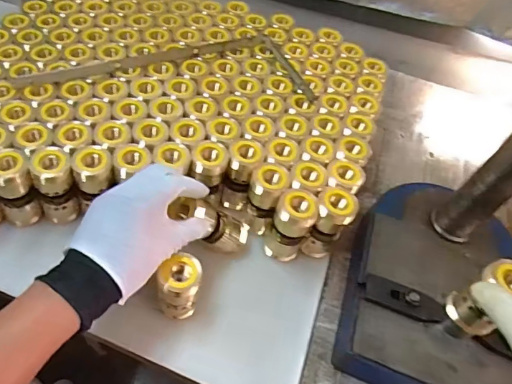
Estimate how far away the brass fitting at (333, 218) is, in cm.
48.1
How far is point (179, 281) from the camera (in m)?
0.406
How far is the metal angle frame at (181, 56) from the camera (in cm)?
55.8
